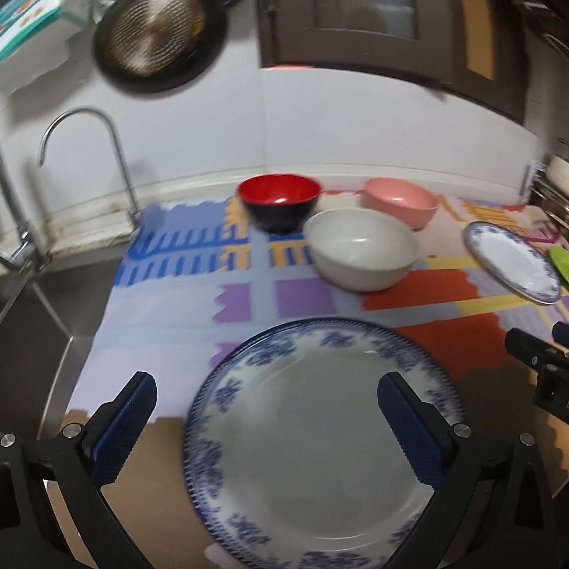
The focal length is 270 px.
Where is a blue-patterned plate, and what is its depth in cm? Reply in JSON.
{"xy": [300, 475], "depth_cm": 14.7}
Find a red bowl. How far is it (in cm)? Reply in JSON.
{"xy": [268, 204], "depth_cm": 29.8}
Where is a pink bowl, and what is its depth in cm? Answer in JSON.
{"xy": [407, 194], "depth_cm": 38.3}
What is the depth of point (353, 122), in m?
0.370
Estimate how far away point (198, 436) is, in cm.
16.2
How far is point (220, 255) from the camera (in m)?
0.333
